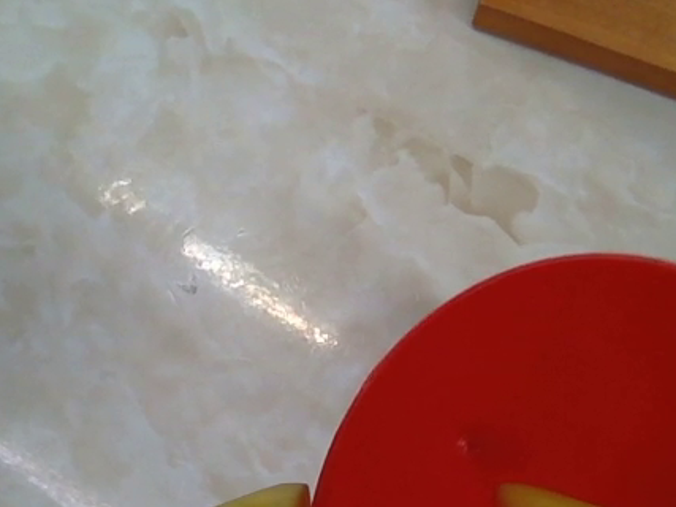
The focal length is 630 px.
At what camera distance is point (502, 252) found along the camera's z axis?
252 millimetres

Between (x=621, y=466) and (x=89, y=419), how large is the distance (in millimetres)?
208

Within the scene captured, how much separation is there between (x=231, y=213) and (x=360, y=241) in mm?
53

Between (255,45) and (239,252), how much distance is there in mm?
88

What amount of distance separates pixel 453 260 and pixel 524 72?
0.289ft

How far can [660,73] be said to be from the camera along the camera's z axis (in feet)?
0.807

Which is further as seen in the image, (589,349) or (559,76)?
(559,76)

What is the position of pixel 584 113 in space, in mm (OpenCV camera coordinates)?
(106, -60, 260)

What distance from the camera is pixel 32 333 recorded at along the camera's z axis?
0.251 meters

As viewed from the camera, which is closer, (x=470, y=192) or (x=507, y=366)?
(x=507, y=366)

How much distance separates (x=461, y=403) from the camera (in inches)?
3.55

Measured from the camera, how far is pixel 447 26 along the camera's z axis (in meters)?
0.268

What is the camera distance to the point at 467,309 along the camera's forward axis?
87 mm

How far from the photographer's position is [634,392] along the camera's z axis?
0.091 meters

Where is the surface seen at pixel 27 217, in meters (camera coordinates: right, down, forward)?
(-0.122, -0.014, 0.258)

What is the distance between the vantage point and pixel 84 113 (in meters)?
0.265

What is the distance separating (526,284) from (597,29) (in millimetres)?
200

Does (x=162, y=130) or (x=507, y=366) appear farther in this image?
(x=162, y=130)

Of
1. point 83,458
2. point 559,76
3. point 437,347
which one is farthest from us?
point 559,76

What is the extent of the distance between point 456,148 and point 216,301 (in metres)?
0.116

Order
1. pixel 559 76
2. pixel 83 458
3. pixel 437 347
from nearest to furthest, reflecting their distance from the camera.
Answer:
pixel 437 347 → pixel 83 458 → pixel 559 76

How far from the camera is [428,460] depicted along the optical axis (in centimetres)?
9.0

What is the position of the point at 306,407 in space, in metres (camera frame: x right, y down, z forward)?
(-0.012, 0.060, 0.243)
